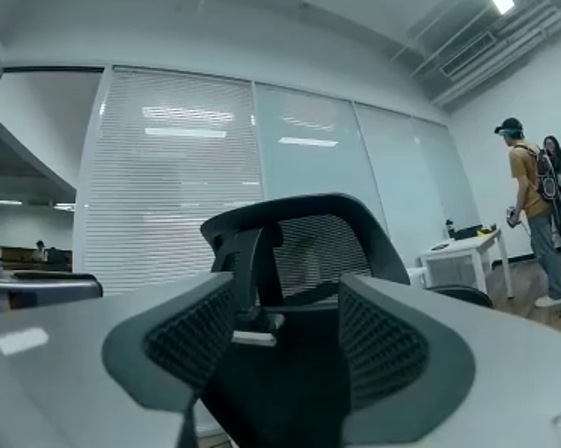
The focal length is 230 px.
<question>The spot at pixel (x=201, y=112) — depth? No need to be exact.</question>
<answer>about 140 centimetres</answer>
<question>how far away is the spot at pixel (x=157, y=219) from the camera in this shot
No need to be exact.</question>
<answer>about 123 centimetres</answer>
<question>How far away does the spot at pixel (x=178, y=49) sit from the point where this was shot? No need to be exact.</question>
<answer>about 134 centimetres</answer>
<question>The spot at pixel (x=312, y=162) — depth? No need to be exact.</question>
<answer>about 170 centimetres</answer>
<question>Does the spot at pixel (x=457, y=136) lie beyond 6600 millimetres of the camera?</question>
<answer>no</answer>
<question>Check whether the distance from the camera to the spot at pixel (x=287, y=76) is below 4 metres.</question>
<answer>yes</answer>
